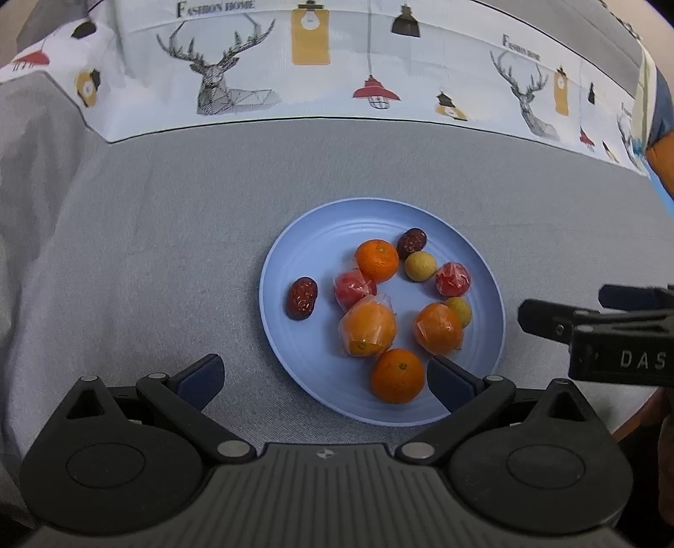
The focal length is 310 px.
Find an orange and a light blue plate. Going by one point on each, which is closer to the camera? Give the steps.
Orange: at (396, 375), depth ≈ 19.6 cm
Light blue plate: at (290, 337), depth ≈ 22.6 cm
Compare the depths: 19.6 < 22.6
Answer: orange
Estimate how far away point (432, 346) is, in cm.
21.9
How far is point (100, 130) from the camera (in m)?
0.313
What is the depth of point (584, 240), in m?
0.345
